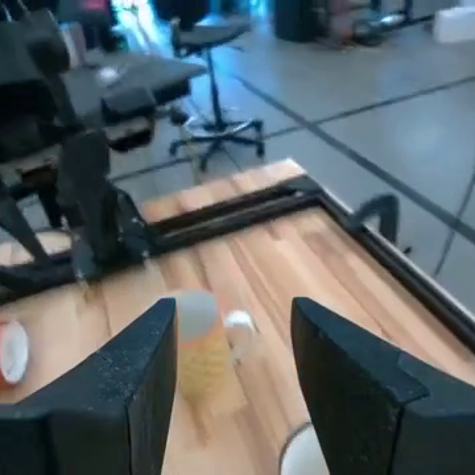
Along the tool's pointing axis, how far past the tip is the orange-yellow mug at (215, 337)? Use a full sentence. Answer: Counting only the direction the gripper points, the orange-yellow mug at (215, 337) is ahead of the jaw tips by 10.6 inches.
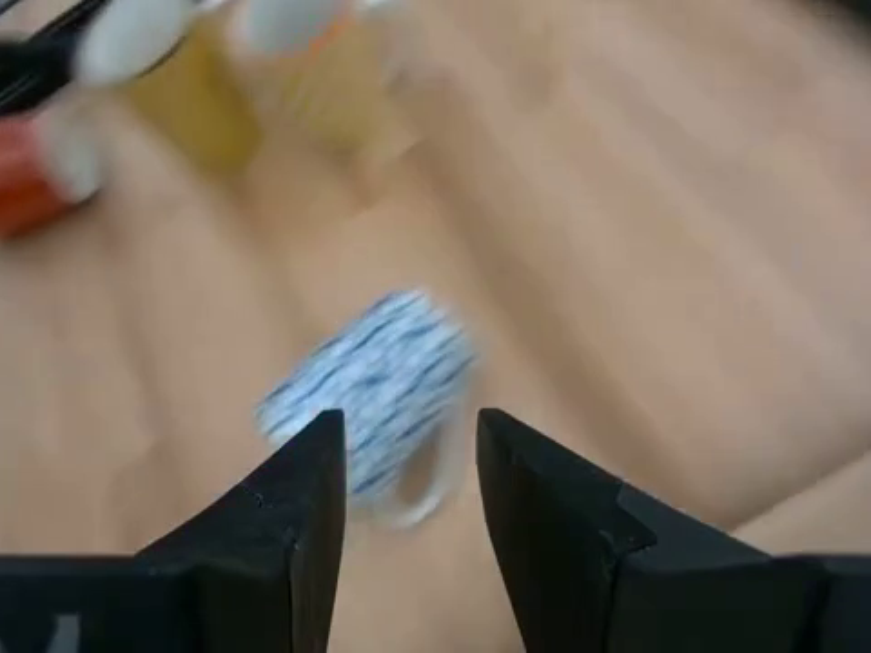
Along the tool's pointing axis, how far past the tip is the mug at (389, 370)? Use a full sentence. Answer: Counting only the direction the gripper points, the mug at (389, 370) is ahead of the jaw tips by 6.8 inches.
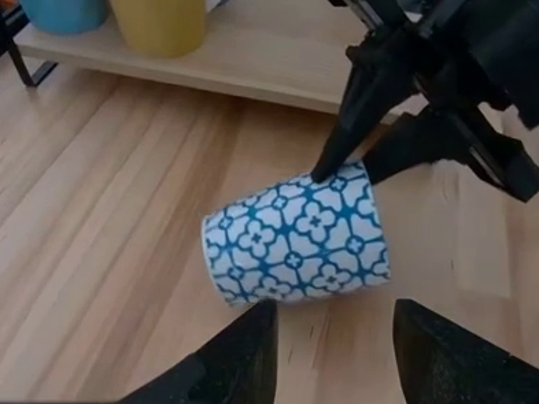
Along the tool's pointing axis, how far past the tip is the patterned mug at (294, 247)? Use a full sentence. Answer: Counting only the direction the gripper points, the patterned mug at (294, 247) is ahead of the jaw tips by 5.7 inches.
